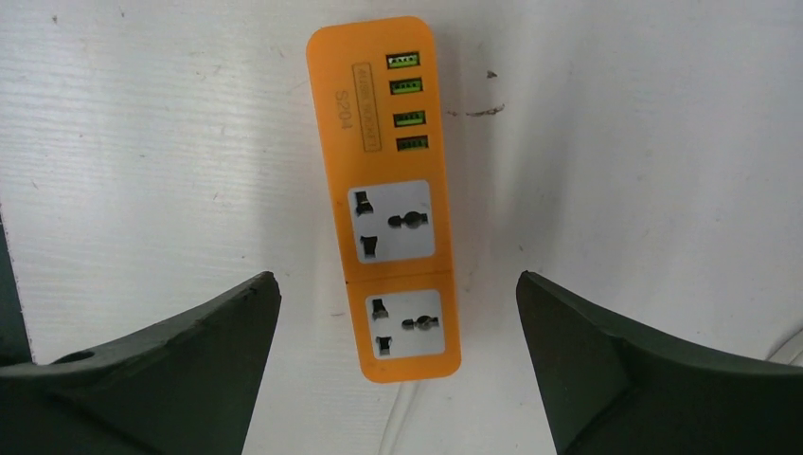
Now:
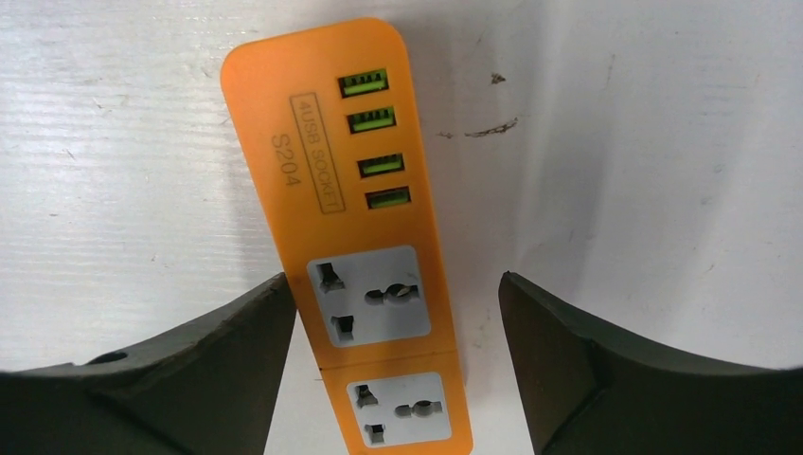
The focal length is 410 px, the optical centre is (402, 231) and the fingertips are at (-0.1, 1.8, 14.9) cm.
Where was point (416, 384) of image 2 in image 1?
[420, 299]
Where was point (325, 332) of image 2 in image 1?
[354, 249]
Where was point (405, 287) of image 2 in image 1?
[418, 214]
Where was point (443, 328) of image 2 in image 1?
[444, 250]
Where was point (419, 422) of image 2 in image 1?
[419, 335]
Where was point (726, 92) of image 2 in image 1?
[651, 97]
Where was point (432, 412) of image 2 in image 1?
[430, 327]
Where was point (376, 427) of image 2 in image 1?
[384, 340]
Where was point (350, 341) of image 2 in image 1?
[372, 258]
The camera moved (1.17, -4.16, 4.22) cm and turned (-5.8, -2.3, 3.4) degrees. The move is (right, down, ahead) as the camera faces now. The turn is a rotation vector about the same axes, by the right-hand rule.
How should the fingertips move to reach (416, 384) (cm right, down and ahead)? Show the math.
Match in image 1: (420, 299)
Lens distortion: small
Without the rotation = (420, 299) rotated by (5.8, 2.3, -3.4) degrees = (439, 255)
Disparity in y = 255 - 384 = -129 px
Pixels from centre = 255 - 231 = 24 px
Depth = (focal length * move down - pixels from centre * move ahead) / disparity = (410 * (-4.16) - 24 * 4.22) / (-129) = (-1705.6 - 101.28) / (-129) = -1806.88 / (-129) = 14.0 cm
Right of the camera = (x - centre x) * depth / focal length = (416 - 402) * 14.0 / 410 = 0.5 cm
Down from the camera = (y - centre y) * depth / focal length = (384 - 231) * 14.0 / 410 = 5.2 cm
From the fingertips = (right, down, depth) - fingertips = (0.5, 5.2, 14.0) - (-0.1, 1.8, 14.9) = (0.6, 3.4, -0.9) cm
Between the fingers? maybe
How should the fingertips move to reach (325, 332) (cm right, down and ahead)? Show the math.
Match in image 1: (354, 249)
Lens distortion: small
Without the rotation = (354, 249) rotated by (5.8, 2.3, -3.4) degrees = (371, 210)
Disparity in y = 210 - 332 = -122 px
Pixels from centre = 210 - 231 = -21 px
Depth = (focal length * move down - pixels from centre * move ahead) / disparity = (410 * (-4.16) - (-21) * 4.22) / (-122) = (-1705.6 - (-88.62)) / (-122) = -1616.98 / (-122) = 13.3 cm
Right of the camera = (x - centre x) * depth / focal length = (325 - 402) * 13.3 / 410 = -2.5 cm
Down from the camera = (y - centre y) * depth / focal length = (332 - 231) * 13.3 / 410 = 3.3 cm
From the fingertips = (right, down, depth) - fingertips = (-2.5, 3.3, 13.3) - (-0.1, 1.8, 14.9) = (-2.4, 1.5, -1.6) cm
Between the fingers? maybe
